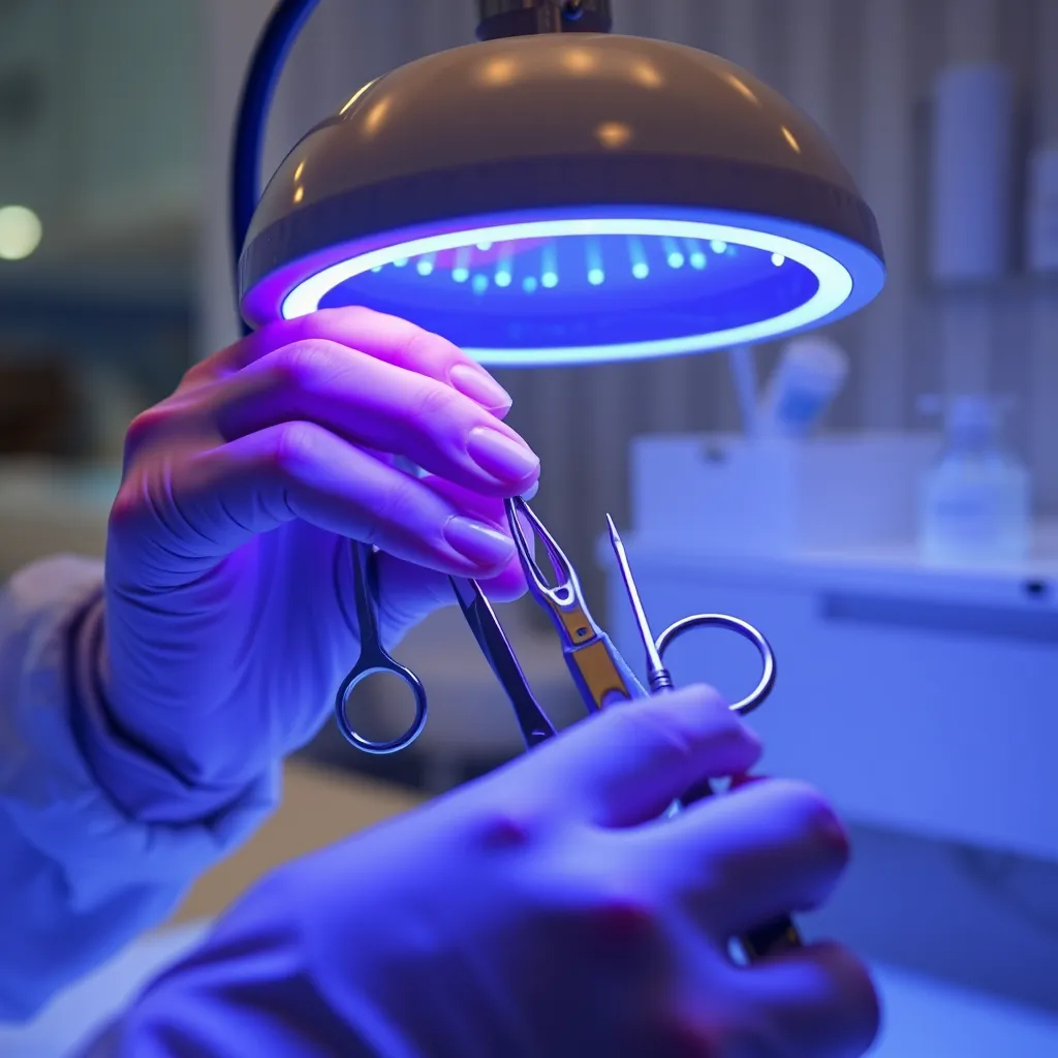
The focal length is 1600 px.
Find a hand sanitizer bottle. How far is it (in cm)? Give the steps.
Pixel: (974, 491)
Edge pixels: (974, 396), (974, 563)
Size in the image = 563 - 396 = 167 px
Actual size ≈ 13.9 cm
Distance from the camera = focal length × actual size / size in the image = 1600 × 13.9 / 167 = 133.2 cm
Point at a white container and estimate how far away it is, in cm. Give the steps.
Pixel: (779, 490)
Edge pixels: (632, 494), (916, 488)
Size in the image = √((916 - 632)² + (494 - 488)²) = 284 px
Actual size ≈ 25.4 cm
Distance from the camera = focal length × actual size / size in the image = 1600 × 25.4 / 284 = 143.1 cm
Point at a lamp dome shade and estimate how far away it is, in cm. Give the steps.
Pixel: (567, 209)
Edge pixels: (260, 204), (874, 219)
Size in the image = √((874 - 260)² + (219 - 204)²) = 614 px
Actual size ≈ 21.7 cm
Distance from the camera = focal length × actual size / size in the image = 1600 × 21.7 / 614 = 56.5 cm
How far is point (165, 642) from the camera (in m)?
0.80
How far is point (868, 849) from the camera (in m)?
1.74
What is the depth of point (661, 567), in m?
1.42
